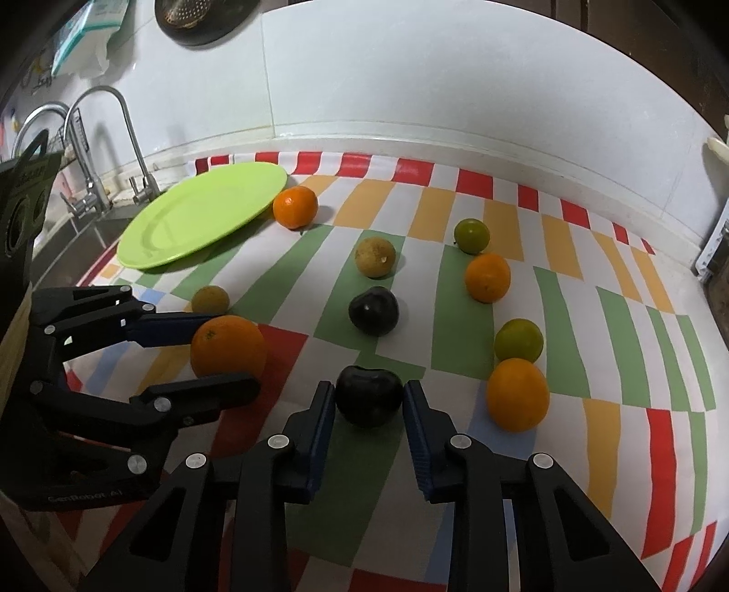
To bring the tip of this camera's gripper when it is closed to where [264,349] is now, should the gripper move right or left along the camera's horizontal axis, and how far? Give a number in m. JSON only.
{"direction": "left", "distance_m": 0.053}

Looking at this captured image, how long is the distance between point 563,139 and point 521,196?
102mm

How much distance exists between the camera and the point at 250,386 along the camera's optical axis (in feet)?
0.379

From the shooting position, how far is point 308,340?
0.160 metres

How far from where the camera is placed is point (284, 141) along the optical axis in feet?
1.047

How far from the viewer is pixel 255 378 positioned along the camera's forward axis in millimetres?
116

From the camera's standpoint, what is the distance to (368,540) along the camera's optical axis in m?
0.091

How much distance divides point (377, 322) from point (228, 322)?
3.04 inches

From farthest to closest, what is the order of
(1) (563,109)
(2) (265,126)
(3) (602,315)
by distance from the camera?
(2) (265,126) > (1) (563,109) > (3) (602,315)

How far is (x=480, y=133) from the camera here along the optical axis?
263 millimetres

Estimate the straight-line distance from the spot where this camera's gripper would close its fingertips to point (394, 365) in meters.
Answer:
0.025

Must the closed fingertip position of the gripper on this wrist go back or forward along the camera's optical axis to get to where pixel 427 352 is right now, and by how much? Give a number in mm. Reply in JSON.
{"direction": "forward", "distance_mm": 25}

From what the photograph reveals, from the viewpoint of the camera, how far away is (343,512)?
100 mm

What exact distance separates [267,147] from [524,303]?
0.371 metres

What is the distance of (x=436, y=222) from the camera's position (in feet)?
0.785

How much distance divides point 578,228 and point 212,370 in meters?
0.363

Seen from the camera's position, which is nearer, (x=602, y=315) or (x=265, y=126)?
(x=602, y=315)

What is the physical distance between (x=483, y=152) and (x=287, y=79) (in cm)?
26.6

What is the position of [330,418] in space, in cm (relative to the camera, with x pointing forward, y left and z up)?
(10.2, 1.5, -4.0)

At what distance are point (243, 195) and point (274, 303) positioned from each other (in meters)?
0.182

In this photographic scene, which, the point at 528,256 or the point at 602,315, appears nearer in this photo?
the point at 602,315

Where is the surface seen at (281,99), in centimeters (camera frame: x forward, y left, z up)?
(28.2, 11.7, 28.6)

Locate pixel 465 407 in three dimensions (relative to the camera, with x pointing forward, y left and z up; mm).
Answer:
(132, -50, -48)

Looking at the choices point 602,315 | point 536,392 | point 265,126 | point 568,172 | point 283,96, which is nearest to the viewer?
point 536,392

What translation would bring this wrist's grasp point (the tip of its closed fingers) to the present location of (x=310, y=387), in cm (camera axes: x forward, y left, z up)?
(1.2, 3.1, -0.2)

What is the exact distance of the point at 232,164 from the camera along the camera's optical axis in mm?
321

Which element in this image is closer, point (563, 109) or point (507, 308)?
point (507, 308)
